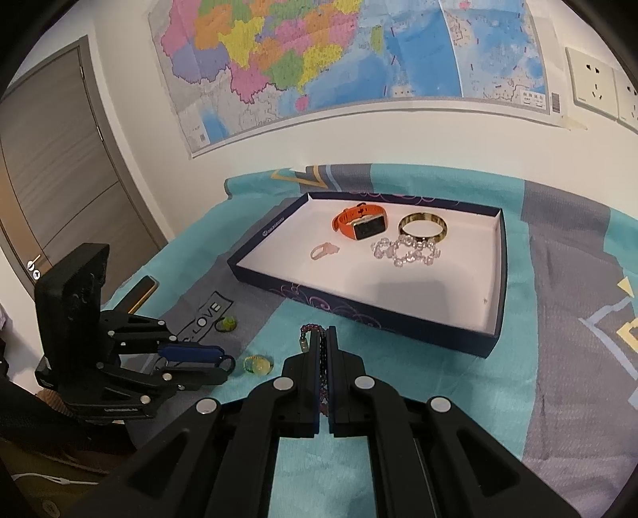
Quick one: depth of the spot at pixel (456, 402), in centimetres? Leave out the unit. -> 13.5
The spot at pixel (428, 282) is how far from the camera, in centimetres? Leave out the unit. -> 22.2
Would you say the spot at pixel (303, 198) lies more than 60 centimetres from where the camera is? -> No
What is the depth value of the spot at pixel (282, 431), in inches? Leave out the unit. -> 2.6
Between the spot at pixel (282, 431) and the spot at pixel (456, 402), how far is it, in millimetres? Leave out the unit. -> 133
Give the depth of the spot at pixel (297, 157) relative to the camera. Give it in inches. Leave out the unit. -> 18.4
